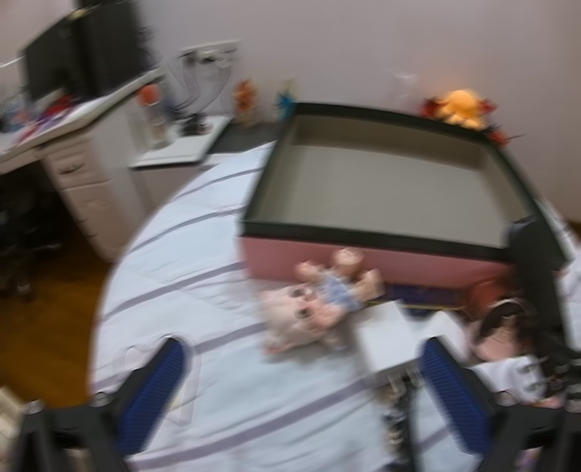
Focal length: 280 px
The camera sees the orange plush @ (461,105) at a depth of 81.9 centimetres.
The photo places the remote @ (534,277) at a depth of 14.0 centimetres.
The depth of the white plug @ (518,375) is 10.4 centimetres.
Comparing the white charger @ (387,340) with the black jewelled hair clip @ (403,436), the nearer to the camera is the black jewelled hair clip.
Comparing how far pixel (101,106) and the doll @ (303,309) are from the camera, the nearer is the doll @ (303,309).
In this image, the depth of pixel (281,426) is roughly 14.1 centimetres.
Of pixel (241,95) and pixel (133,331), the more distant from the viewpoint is pixel (241,95).
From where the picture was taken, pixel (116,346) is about 17.6 centimetres away.
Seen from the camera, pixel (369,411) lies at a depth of 14.6 centimetres.
